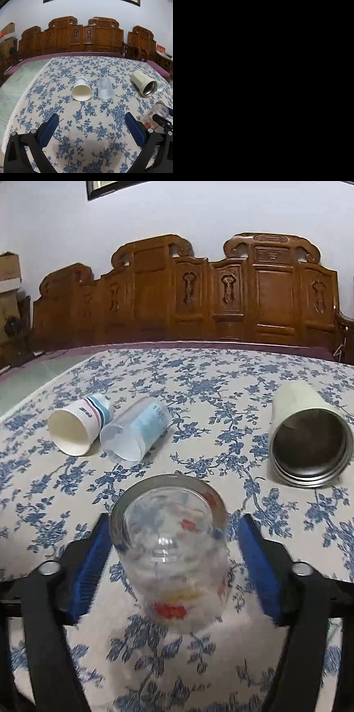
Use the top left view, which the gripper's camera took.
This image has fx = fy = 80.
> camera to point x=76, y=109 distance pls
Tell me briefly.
In camera coordinates, point x=76, y=109 has a depth of 26.6 cm.
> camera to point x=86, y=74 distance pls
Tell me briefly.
In camera coordinates, point x=86, y=74 has a depth of 44.6 cm.
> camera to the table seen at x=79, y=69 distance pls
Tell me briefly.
In camera coordinates, the table seen at x=79, y=69 has a depth of 49.7 cm.
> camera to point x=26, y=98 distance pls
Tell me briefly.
In camera coordinates, point x=26, y=98 has a depth of 29.9 cm.
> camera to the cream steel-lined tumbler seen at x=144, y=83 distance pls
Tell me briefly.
In camera coordinates, the cream steel-lined tumbler seen at x=144, y=83 has a depth of 27.7 cm.
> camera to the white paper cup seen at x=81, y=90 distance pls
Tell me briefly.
In camera coordinates, the white paper cup seen at x=81, y=90 has a depth of 27.7 cm.
